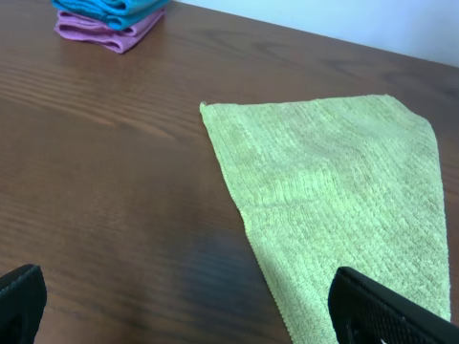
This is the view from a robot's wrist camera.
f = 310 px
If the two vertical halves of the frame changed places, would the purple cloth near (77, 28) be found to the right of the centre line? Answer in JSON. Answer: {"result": "yes"}
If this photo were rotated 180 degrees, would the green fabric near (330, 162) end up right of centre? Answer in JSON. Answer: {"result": "no"}
